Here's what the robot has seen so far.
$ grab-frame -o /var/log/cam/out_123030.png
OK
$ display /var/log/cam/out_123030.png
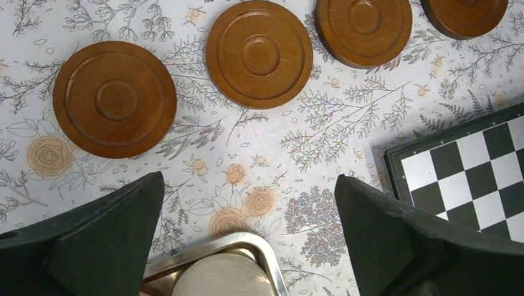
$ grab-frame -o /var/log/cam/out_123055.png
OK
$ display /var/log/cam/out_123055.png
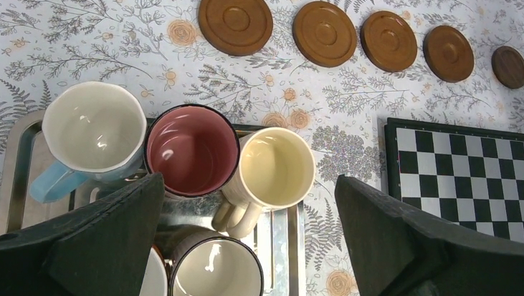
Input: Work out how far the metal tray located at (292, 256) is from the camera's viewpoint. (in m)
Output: 0.412 meters
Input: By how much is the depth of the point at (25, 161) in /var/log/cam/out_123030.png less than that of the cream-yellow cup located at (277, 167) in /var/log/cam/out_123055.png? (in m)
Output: 0.144 meters
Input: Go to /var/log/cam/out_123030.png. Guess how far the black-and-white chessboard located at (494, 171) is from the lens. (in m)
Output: 0.355 meters
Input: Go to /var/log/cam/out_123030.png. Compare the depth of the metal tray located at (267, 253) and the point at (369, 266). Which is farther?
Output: the metal tray located at (267, 253)
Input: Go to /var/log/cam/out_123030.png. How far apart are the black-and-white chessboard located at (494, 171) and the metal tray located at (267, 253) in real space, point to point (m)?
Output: 0.274 meters
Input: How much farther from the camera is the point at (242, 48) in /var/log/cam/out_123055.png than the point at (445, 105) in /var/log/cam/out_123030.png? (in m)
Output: 0.071 meters
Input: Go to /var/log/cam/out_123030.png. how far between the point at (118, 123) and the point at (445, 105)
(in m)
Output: 0.359 meters
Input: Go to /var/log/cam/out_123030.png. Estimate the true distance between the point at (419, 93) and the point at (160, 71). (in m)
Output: 0.286 meters
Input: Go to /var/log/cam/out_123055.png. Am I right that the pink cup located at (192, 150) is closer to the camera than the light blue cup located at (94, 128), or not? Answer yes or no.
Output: no
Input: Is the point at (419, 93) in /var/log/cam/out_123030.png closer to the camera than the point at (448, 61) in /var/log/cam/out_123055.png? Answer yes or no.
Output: yes
